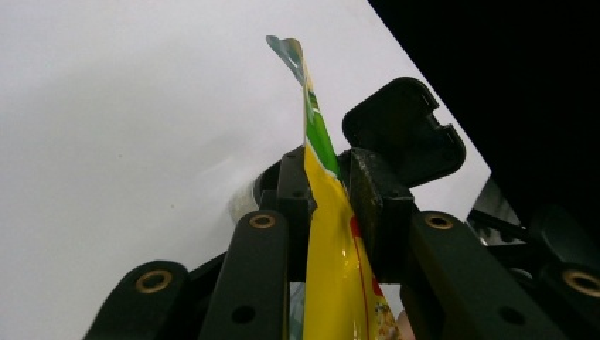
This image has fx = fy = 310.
In this photo, of point [65, 81] and point [246, 68], the one closer to the camera is point [65, 81].
From where the picture was taken, point [71, 189] is about 23 cm away.
The real-world distance between point [488, 190] and point [548, 211] is approximately 119 cm.
The distance between the lens and point [488, 190] is 144 cm.
distance from point [61, 67] to point [71, 189] is roughly 10 cm
Of point [136, 228] and point [548, 211], the one farther from the camera is point [548, 211].
In this image, the depth of point [61, 67] is roughly 24 cm.
